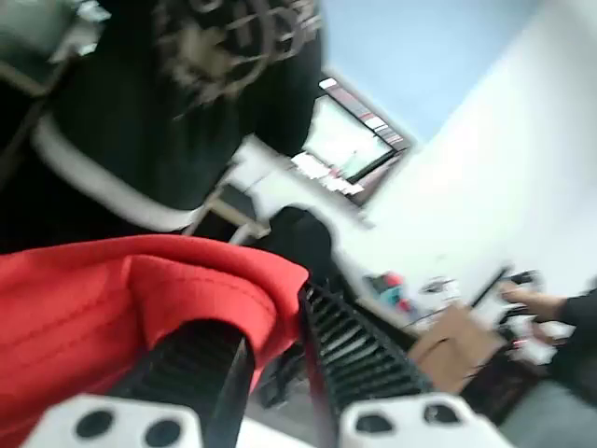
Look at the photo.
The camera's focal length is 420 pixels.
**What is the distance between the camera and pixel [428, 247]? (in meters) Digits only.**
2.448

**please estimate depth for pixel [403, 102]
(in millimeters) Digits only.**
2160

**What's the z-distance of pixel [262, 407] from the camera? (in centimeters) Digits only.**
185.7

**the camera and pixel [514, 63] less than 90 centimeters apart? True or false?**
false

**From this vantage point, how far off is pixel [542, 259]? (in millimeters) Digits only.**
2628

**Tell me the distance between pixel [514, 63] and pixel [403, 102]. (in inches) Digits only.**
24.9

